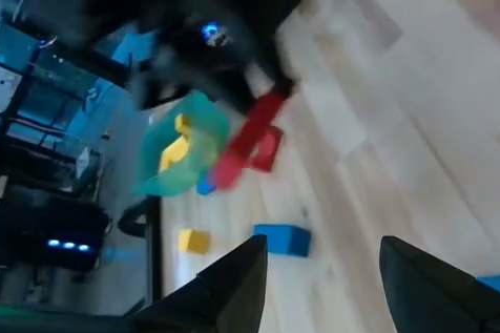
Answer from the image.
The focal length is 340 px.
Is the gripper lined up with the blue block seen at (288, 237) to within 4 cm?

no

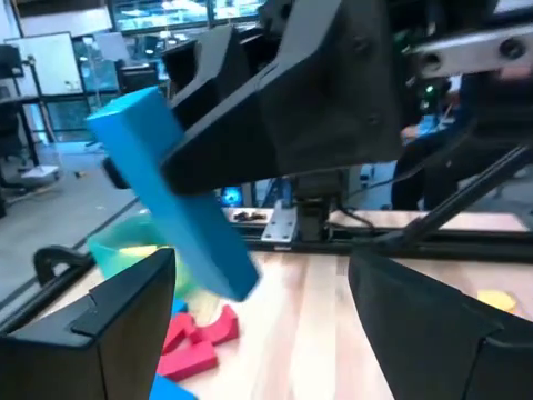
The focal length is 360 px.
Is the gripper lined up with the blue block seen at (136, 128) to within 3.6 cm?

no

